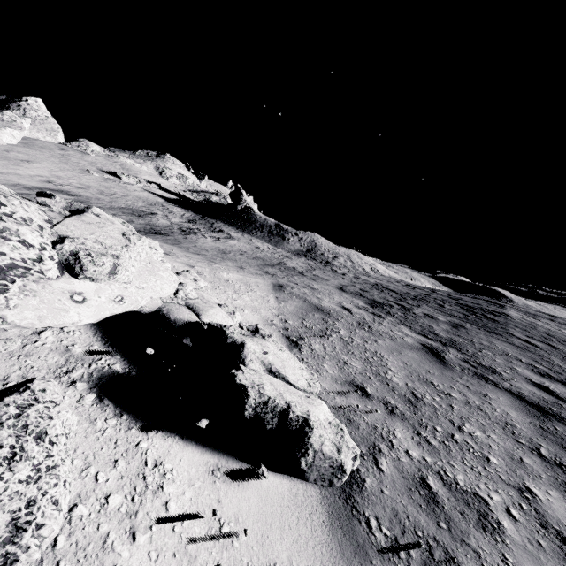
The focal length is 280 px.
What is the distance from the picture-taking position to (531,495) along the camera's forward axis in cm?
264

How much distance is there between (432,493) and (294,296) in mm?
5242

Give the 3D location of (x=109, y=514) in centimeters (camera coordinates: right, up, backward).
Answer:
(-87, -116, -142)

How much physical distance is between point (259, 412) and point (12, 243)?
212 centimetres

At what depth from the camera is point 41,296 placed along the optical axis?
1.94m

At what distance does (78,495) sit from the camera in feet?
4.72

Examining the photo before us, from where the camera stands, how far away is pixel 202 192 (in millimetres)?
48312

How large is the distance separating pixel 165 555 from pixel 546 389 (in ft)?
21.9

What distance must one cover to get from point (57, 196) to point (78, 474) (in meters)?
3.59

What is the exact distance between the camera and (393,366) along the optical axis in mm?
4668

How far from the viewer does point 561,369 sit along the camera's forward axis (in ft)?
21.7

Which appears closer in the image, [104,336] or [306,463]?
[306,463]

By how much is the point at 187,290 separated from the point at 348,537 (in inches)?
111

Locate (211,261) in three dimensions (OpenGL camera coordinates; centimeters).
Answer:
(-231, 70, -919)

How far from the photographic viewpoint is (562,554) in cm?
214

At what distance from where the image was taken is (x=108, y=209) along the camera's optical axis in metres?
20.0

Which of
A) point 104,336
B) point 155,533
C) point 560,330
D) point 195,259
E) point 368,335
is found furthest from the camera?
point 560,330

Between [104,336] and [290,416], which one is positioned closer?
[290,416]

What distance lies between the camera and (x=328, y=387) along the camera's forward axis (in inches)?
142

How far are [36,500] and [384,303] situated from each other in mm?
10001

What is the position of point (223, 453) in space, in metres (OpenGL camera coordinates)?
(-0.44, -1.25, -2.08)

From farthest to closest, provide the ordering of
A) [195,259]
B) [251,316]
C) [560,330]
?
1. [560,330]
2. [195,259]
3. [251,316]

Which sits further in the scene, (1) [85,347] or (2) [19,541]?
(1) [85,347]
